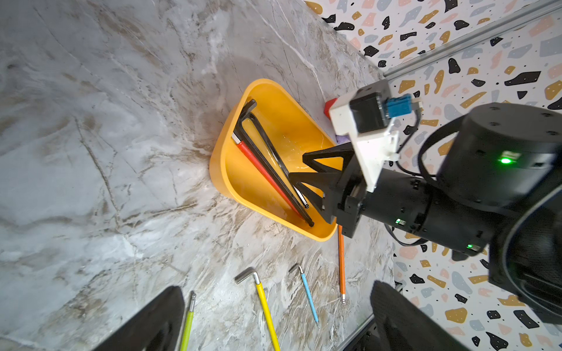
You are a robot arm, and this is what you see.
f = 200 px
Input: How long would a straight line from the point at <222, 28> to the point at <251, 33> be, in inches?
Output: roughly 2.1 in
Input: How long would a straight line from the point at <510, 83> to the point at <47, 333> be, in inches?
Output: roughly 37.5 in
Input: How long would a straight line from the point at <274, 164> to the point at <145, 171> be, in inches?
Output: roughly 7.3 in
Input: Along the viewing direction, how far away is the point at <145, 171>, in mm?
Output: That's 222 mm.
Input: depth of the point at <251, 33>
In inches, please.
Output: 12.7 in, roughly.
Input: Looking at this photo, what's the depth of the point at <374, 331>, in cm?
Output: It's roughly 52.3 cm from the lens.
